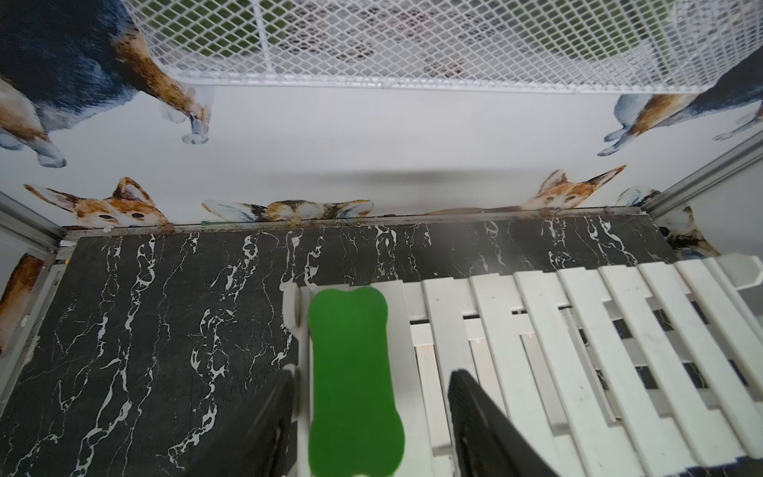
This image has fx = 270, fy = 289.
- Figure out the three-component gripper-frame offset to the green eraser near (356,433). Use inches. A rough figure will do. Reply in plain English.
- It's 0 inches left, 1 inch down and 0 inches back.
